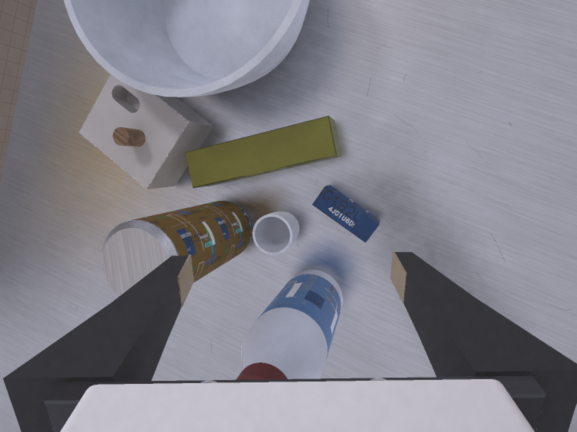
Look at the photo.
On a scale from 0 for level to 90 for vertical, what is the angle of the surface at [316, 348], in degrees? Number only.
69
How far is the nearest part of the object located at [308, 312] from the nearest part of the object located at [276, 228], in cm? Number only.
2.5
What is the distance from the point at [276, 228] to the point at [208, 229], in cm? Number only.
8.1
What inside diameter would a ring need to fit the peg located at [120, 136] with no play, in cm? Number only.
1.4
